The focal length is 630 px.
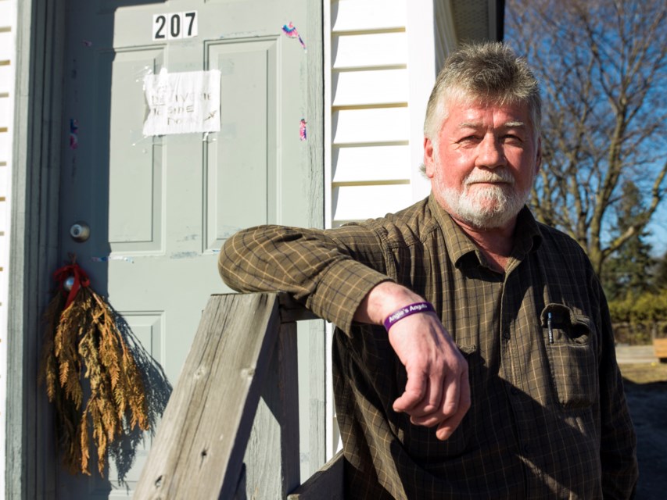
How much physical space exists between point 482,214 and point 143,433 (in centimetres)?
175

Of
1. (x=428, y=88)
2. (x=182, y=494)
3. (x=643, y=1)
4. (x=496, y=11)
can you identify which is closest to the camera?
(x=182, y=494)

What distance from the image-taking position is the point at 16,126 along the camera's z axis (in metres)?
2.67

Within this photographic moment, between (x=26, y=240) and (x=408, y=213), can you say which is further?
(x=26, y=240)

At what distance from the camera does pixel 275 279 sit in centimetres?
127

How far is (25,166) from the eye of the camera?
2.65m

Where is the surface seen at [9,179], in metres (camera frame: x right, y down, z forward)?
(-1.36, -0.30, 2.67)

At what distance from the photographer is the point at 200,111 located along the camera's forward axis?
2.73 meters

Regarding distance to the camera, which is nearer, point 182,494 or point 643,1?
point 182,494

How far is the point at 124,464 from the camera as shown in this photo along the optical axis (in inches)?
104

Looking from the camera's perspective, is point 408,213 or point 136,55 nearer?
point 408,213

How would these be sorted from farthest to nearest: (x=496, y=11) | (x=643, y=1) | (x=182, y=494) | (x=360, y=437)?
(x=643, y=1), (x=496, y=11), (x=360, y=437), (x=182, y=494)

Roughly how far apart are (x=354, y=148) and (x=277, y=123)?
14.1 inches

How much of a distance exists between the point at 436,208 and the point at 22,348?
6.01 feet

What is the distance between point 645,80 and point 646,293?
8983 millimetres

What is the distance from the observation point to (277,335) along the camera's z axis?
1.14m

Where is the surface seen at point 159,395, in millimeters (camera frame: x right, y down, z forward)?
(-735, 615, 2656)

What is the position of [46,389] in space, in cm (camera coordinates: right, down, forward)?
(-120, 58, 264)

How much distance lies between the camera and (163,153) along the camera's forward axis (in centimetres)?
275

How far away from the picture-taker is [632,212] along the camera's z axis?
19076 millimetres

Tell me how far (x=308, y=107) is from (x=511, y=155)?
46.1 inches

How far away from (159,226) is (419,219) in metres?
1.38

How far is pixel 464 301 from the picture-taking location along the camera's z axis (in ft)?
5.24
